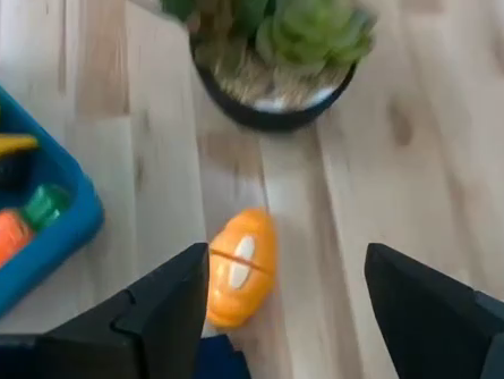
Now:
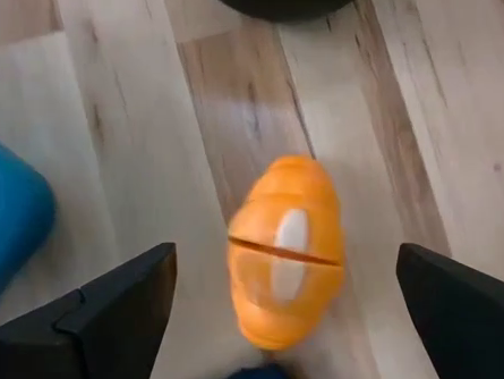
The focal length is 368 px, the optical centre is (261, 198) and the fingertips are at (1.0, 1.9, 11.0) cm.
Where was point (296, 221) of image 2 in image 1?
[248, 242]
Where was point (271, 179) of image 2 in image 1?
[238, 219]
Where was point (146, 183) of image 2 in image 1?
[162, 213]
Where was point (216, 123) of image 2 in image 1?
[211, 184]
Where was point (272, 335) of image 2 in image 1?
[224, 313]
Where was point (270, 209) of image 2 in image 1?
[235, 234]
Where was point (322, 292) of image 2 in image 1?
[257, 288]
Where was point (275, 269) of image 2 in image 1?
[232, 268]
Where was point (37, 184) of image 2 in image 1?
[100, 204]
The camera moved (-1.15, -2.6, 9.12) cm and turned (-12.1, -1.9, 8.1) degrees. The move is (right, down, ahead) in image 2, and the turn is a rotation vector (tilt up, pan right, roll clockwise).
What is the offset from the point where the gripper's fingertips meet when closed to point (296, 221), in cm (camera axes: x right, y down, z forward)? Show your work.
In image 1: (248, 242)
Lens distortion: small
Corrected for the turn = (248, 242) rotated by (12.1, 1.9, -8.1) degrees = (261, 165)
Disparity in y = 165 - 221 = -56 px
Pixels from centre = 165 - 198 = -33 px
Depth = (focal length * move down - pixels from centre * move ahead) / disparity = (368 * (-2.6) - (-33) * 9.12) / (-56) = (-956.8 - (-300.96)) / (-56) = -655.84 / (-56) = 11.7 cm
Right of the camera = (x - centre x) * depth / focal length = (296 - 261) * 11.7 / 368 = 1.1 cm
Down from the camera = (y - centre y) * depth / focal length = (221 - 198) * 11.7 / 368 = 0.7 cm
Offset = (right, down, depth) - fingertips = (1.1, 0.7, 11.7) - (1.0, 1.9, 11.0) = (0.1, -1.2, 0.7) cm
Between the fingers? maybe
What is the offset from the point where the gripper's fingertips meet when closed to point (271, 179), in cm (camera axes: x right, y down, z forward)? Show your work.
In image 1: (238, 219)
Lens distortion: small
Corrected for the turn = (238, 219) rotated by (12.1, 1.9, -8.1) degrees = (248, 143)
Disparity in y = 143 - 179 = -36 px
Pixels from centre = 143 - 198 = -55 px
Depth = (focal length * move down - pixels from centre * move ahead) / disparity = (368 * (-2.6) - (-55) * 9.12) / (-36) = (-956.8 - (-501.6)) / (-36) = -455.2 / (-36) = 12.6 cm
Right of the camera = (x - centre x) * depth / focal length = (271 - 261) * 12.6 / 368 = 0.3 cm
Down from the camera = (y - centre y) * depth / focal length = (179 - 198) * 12.6 / 368 = -0.7 cm
Offset = (right, down, depth) - fingertips = (0.3, -0.7, 12.6) - (1.0, 1.9, 11.0) = (-0.7, -2.6, 1.6) cm
Between the fingers? no
